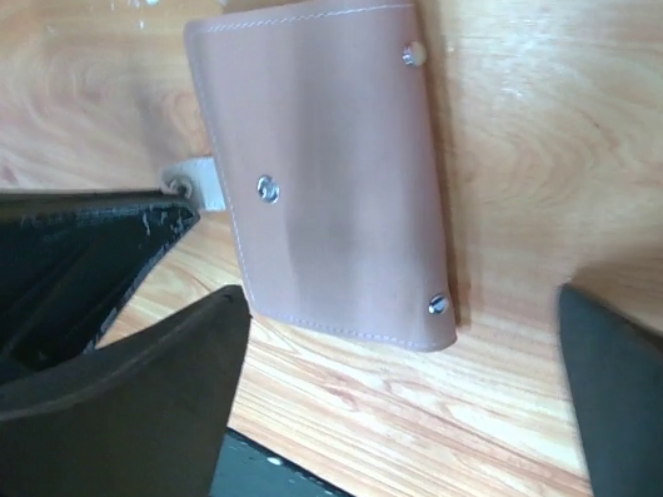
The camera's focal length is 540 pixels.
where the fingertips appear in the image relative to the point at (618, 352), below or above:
Above.
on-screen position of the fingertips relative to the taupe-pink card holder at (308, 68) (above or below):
Below.
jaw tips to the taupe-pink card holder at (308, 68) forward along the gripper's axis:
5 cm.
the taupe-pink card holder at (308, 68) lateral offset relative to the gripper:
Left: 2 cm.
